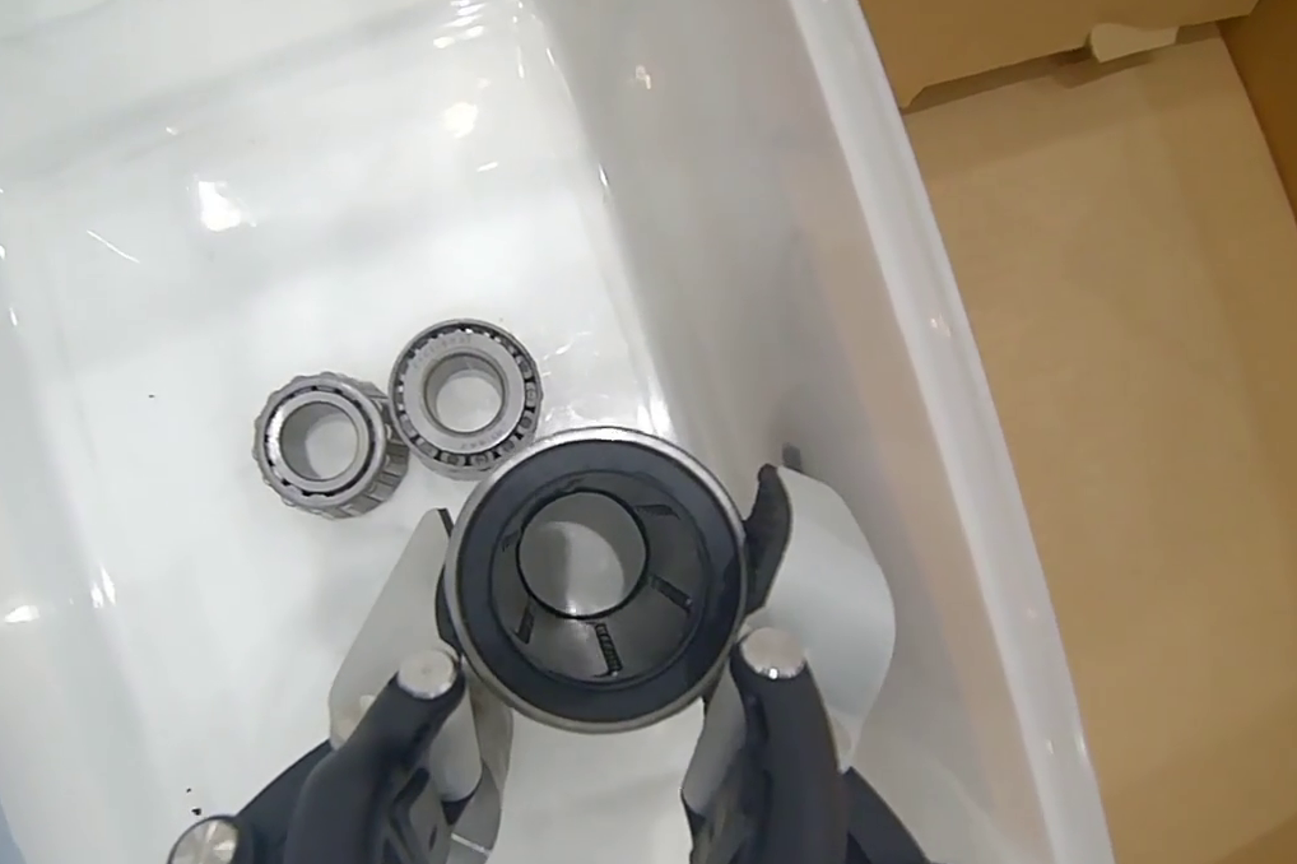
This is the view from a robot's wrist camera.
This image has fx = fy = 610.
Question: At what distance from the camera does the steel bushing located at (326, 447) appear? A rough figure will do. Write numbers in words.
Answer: Six inches.

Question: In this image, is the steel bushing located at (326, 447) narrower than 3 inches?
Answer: Yes.

